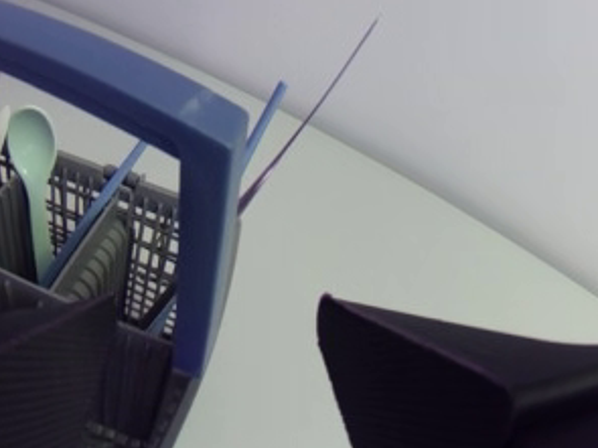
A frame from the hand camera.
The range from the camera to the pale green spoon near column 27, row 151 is 0.183 m.
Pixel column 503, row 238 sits 0.498 m from the camera.
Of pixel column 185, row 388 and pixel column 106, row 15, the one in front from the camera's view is pixel column 185, row 388.
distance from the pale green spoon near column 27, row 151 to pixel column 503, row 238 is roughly 0.482 m
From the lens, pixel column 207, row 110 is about 0.088 m away.
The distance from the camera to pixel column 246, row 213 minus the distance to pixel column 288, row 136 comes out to -0.116 m.
